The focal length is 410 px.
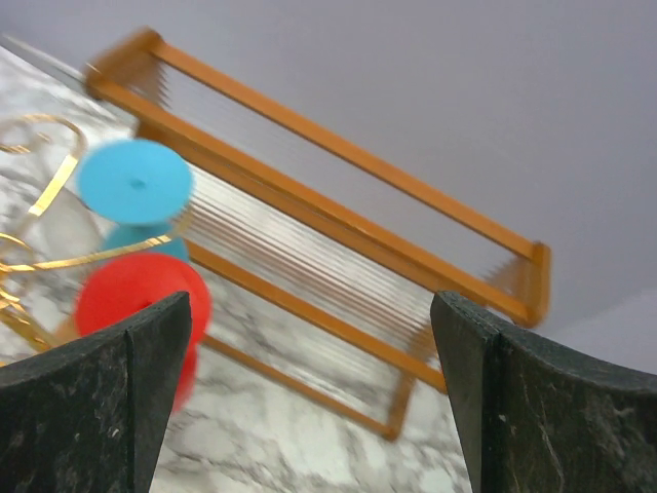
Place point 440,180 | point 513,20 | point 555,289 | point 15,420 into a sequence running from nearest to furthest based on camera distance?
1. point 15,420
2. point 513,20
3. point 440,180
4. point 555,289

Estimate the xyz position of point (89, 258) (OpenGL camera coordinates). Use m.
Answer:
(-0.159, -0.007, -0.265)

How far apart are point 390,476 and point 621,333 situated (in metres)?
0.388

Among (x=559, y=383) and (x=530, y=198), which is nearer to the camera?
(x=559, y=383)

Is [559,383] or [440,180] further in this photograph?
[440,180]

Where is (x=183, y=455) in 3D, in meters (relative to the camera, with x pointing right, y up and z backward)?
(-0.183, -0.257, -0.497)

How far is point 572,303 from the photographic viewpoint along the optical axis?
65.0 cm

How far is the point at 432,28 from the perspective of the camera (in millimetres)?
452

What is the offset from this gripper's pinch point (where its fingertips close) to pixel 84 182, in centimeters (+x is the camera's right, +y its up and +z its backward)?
(-15.8, 6.3, -12.0)

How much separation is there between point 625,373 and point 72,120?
83.4cm

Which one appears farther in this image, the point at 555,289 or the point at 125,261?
the point at 555,289

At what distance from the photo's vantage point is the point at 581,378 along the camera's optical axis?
0.066 metres

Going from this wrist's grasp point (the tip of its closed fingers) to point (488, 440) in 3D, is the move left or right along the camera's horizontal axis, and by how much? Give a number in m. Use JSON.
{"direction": "right", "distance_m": 0.046}

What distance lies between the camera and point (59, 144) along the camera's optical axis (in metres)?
0.662

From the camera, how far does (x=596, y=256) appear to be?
57.0cm

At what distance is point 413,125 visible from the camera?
0.549 metres

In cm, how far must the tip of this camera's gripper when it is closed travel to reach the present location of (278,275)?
52.2

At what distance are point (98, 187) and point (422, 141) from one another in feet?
1.375

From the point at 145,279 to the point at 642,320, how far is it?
24.85 inches

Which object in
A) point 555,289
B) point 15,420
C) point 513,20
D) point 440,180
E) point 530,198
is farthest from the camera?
point 555,289

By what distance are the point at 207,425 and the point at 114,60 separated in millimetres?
436

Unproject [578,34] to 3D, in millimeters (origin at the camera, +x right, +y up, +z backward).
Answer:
(249, 215, -401)

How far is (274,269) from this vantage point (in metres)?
0.668

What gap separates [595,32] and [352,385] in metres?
0.525

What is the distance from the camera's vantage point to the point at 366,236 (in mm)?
390

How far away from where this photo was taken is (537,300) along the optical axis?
396 millimetres

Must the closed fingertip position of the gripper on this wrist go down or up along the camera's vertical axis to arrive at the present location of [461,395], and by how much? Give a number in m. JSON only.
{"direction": "down", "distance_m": 0.025}
